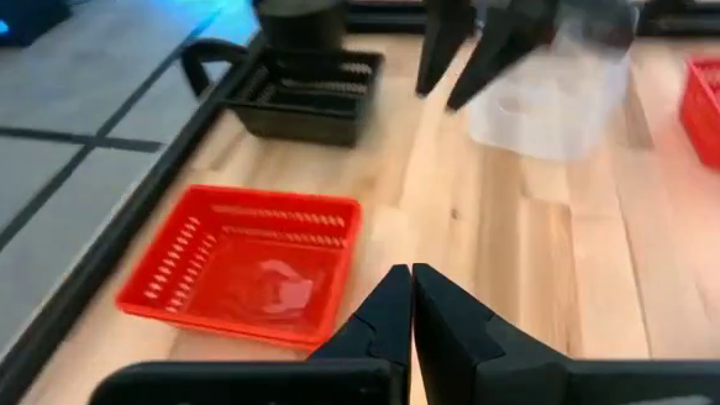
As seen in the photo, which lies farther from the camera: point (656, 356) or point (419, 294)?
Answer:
It would be point (656, 356).
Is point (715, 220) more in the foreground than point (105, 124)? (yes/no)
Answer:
yes
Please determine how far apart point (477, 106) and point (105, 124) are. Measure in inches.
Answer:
83.6 inches or so.
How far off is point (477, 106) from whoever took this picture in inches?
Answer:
Approximately 15.5 inches.
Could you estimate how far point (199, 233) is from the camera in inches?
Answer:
Depth: 13.6 inches.
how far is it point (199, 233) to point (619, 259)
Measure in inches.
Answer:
Roughly 13.9 inches.
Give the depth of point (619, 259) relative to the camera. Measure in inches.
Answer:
Maybe 12.6 inches.
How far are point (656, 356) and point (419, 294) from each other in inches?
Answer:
11.1 inches or so.
